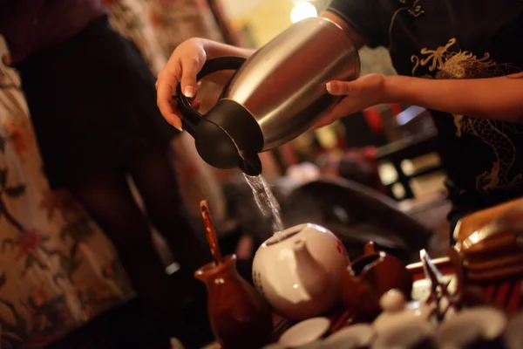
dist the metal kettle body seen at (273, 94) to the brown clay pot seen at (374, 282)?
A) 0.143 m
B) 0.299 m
B
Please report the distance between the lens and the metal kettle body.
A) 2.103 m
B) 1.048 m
B
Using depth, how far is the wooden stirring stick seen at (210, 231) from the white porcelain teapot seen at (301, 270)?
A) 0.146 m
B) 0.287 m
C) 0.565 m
A
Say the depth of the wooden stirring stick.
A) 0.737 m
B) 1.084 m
B
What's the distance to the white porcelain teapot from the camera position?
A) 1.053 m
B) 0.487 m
A
